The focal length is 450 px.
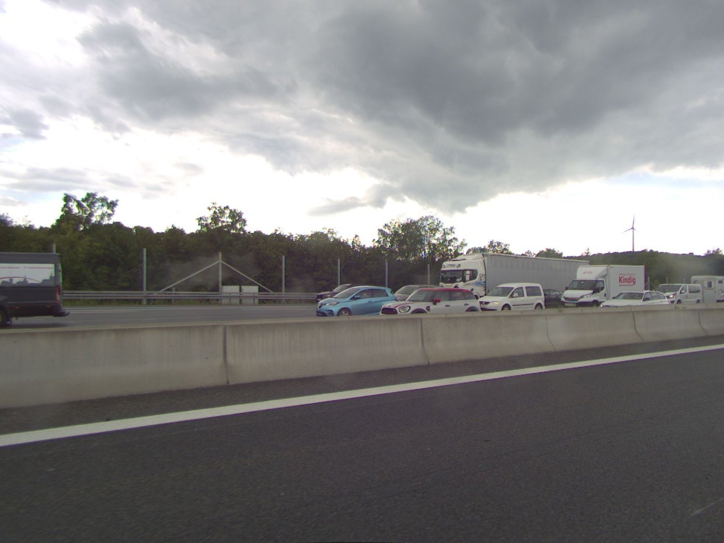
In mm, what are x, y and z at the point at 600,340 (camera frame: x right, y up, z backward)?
(5634, -1575, -10656)

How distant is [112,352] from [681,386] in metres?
7.61

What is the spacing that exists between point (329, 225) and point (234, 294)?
1789 inches

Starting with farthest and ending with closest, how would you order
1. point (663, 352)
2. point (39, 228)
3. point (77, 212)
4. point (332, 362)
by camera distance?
point (39, 228)
point (77, 212)
point (663, 352)
point (332, 362)

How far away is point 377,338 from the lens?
7479mm

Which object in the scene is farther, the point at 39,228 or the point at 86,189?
the point at 39,228

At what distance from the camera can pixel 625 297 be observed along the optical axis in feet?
77.3

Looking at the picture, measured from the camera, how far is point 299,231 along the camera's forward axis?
72039mm

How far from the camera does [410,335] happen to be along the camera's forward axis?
786 cm

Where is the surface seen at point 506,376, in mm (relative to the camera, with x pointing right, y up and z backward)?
(2262, -1592, -7041)

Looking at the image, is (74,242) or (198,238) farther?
(198,238)

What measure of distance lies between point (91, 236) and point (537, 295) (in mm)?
59862

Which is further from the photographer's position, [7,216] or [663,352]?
[7,216]

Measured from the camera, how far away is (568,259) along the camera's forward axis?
133 ft

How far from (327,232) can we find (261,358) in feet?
231

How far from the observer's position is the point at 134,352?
557cm

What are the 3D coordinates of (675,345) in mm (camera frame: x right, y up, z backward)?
(7060, -1616, -10179)

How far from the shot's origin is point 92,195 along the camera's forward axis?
65247 millimetres

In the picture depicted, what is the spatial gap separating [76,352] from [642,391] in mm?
7095

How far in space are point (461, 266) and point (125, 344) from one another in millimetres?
29719

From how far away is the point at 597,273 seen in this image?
29417 mm

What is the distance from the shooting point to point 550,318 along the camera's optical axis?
9.99 meters

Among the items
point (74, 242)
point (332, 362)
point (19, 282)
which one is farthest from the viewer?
point (74, 242)
